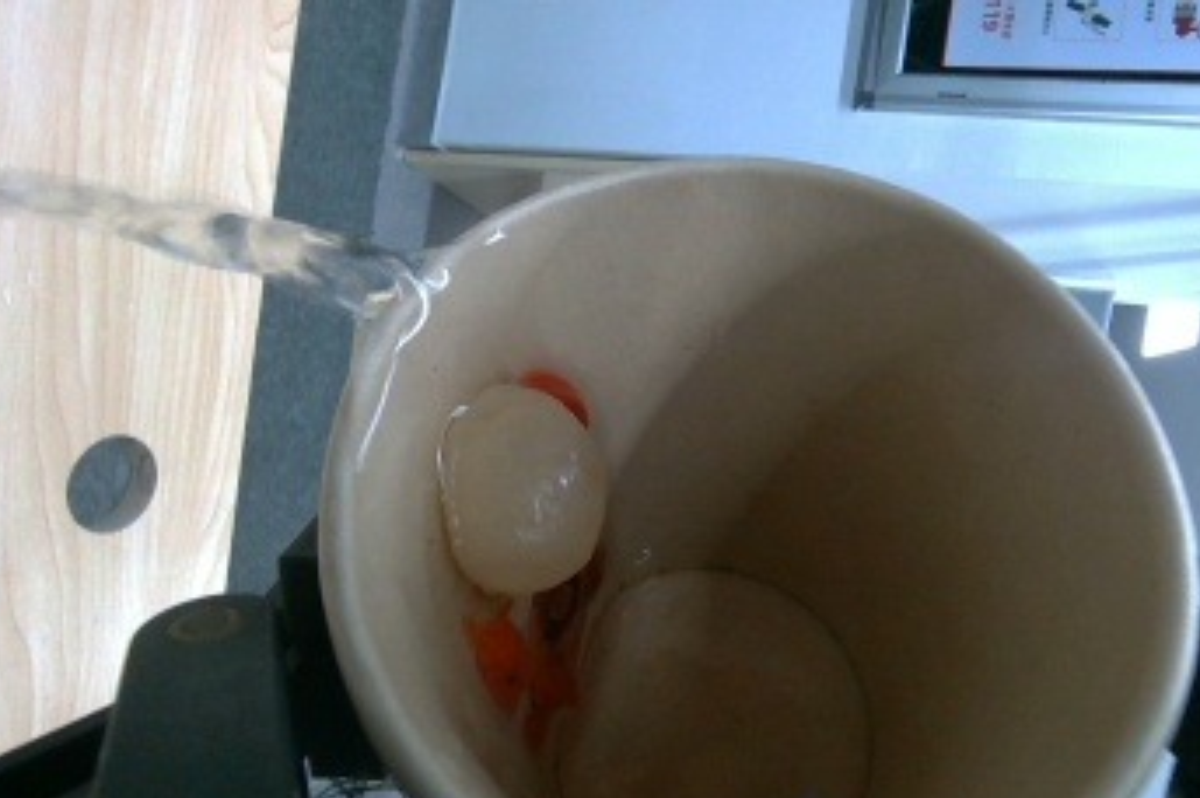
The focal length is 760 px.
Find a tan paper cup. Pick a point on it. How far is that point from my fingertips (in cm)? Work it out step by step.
Where the fingertips would meet: at (695, 463), depth: about 11.2 cm
Tan paper cup: at (771, 509), depth: about 14.1 cm
Forward = object depth - fingertip depth = 14.1 - 11.2 = 2.9 cm
Right of the fingertips: about 1.6 cm
Down from the fingertips: about 1.0 cm
Straight-line distance = sqrt(forward^2 + right^2 + down^2) = sqrt(2.9^2 + 1.6^2 + 1.0^2) = 3.5 cm
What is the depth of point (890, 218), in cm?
9.0
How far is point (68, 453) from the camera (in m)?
0.354
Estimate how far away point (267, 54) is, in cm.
43.3
